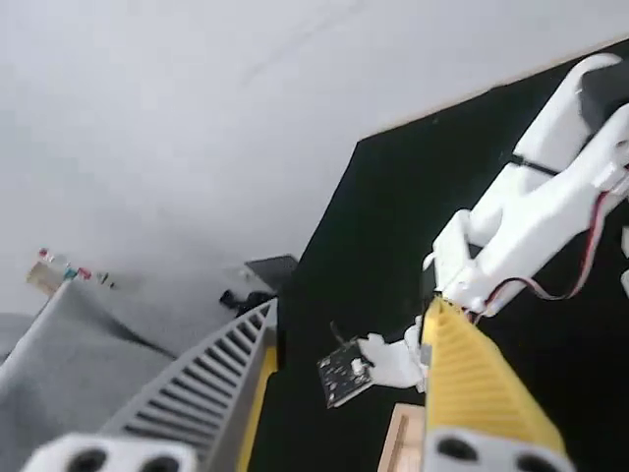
the spot at <272, 175> camera distance (metres): 1.19
the spot at <170, 271>-the spot at <177, 161> closer to camera: spot at <177, 161>
the spot at <295, 454> z distance from camera (metres): 0.55
foreground pick, the spot at <527, 26> vs the spot at <266, 184>: spot at <527, 26>
the spot at <54, 156> range from camera (metres): 1.30
